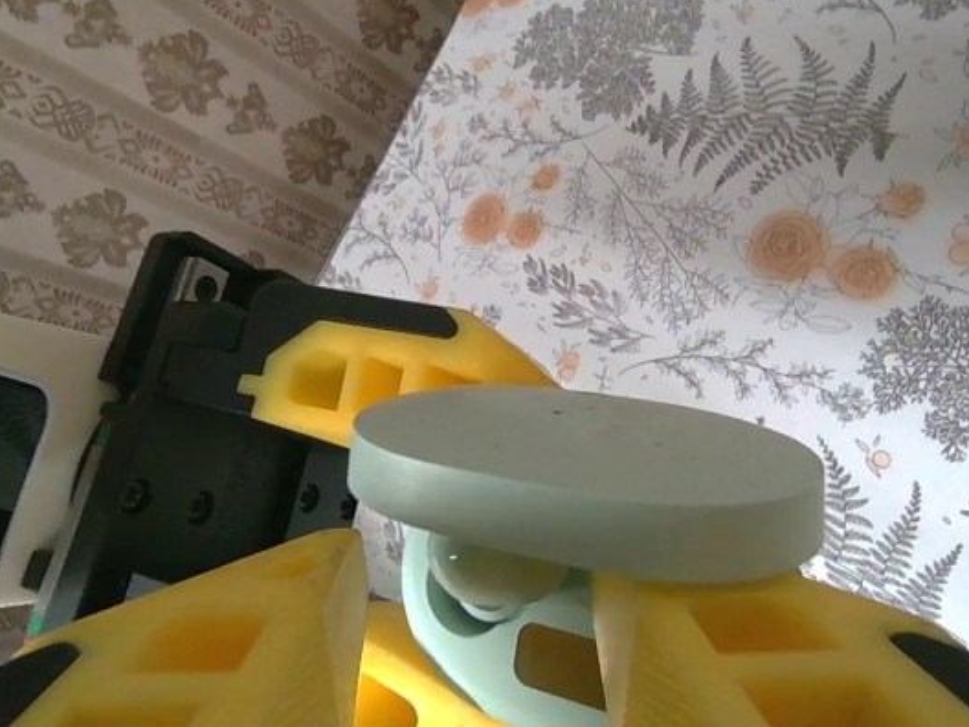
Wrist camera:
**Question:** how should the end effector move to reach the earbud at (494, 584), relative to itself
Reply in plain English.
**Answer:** The fingertips will meet the earbud at (494, 584) after a gripper-frame move of 2mm right, 9mm down and 4mm forward.

